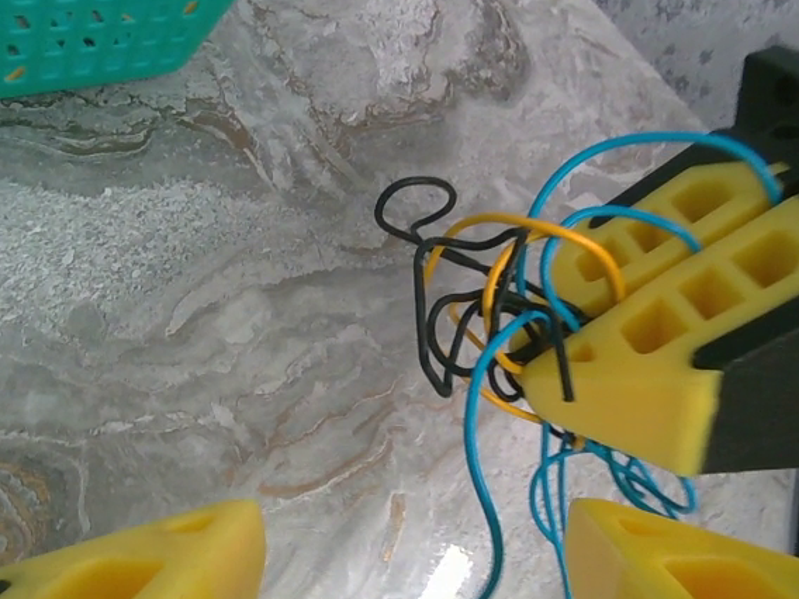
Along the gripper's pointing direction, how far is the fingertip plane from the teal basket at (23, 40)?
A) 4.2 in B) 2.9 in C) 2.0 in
A) 4.2 in
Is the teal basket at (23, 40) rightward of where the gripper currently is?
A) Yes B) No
B) No
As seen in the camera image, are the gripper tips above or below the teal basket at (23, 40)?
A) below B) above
A) below
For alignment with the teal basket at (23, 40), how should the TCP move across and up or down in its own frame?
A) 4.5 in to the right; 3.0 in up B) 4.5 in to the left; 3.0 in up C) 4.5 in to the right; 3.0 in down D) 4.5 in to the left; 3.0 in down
B) 4.5 in to the left; 3.0 in up
